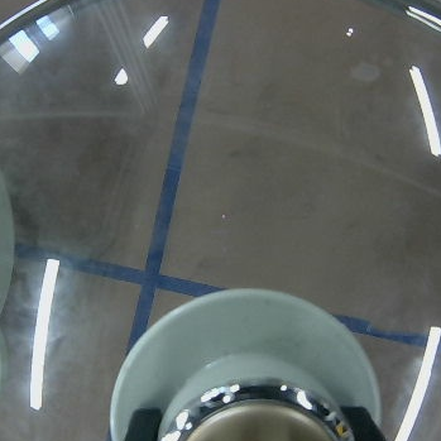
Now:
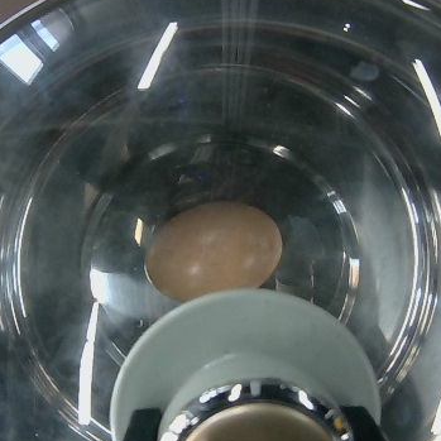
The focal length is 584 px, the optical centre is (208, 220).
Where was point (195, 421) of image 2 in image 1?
moved
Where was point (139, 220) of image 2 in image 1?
out of view
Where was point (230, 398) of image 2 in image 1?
moved
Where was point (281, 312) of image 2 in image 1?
moved
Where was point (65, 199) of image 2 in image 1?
out of view
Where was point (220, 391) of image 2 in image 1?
moved
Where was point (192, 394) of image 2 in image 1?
moved
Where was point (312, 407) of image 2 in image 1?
moved
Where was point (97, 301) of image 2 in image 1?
out of view
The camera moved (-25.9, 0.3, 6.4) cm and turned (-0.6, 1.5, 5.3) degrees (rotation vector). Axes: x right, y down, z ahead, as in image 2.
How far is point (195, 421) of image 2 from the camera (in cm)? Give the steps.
Match in image 1: it moved, so can't triangulate
Estimated depth: about 12.5 cm
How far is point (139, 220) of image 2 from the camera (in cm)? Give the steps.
Match in image 1: out of view, so can't triangulate
Estimated depth: about 26.7 cm
